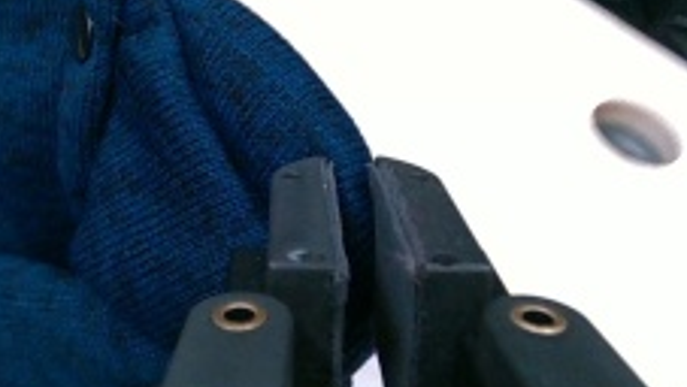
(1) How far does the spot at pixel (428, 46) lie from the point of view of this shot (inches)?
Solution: Roughly 15.1 inches.
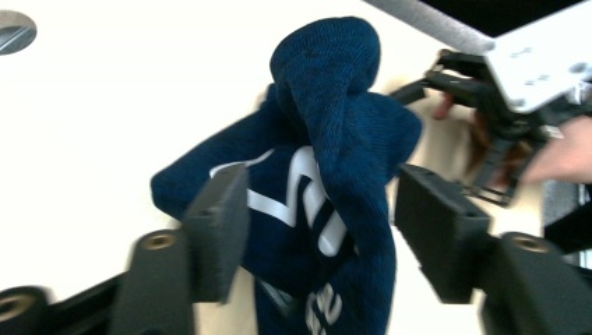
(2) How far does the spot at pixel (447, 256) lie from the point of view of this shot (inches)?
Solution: Roughly 2.9 inches.
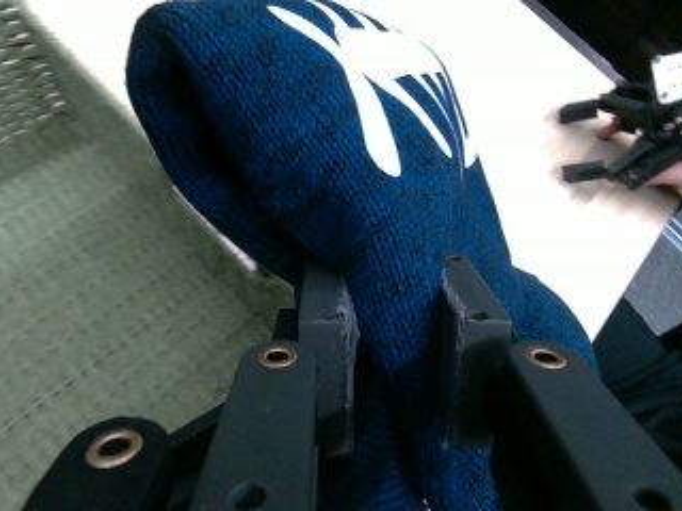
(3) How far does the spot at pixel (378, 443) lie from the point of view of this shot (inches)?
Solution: Roughly 3.6 inches.
